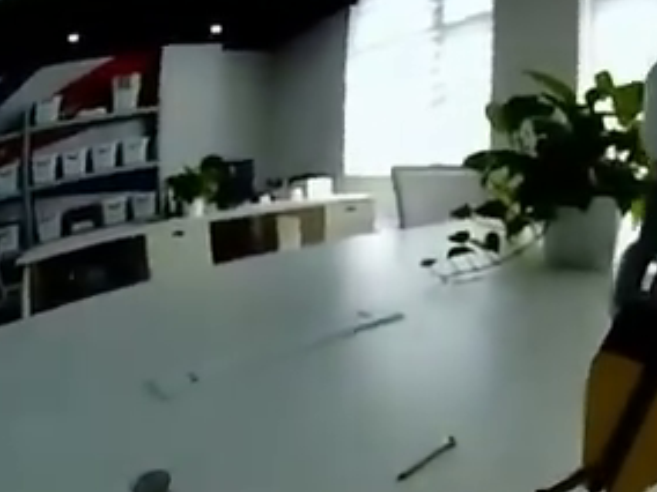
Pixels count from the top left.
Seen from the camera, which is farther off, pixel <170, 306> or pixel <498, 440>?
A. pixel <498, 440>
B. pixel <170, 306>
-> B.
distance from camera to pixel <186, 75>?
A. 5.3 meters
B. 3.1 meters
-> A.
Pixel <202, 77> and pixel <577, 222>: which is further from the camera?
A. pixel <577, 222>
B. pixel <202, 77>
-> B.
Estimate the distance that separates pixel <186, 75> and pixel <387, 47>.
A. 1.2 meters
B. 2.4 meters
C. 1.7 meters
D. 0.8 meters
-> B.
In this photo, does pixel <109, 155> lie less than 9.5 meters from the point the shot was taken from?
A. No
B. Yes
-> B.
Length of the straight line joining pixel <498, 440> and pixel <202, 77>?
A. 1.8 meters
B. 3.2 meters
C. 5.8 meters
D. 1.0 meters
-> C.
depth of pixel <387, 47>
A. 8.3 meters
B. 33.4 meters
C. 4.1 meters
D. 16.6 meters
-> C.
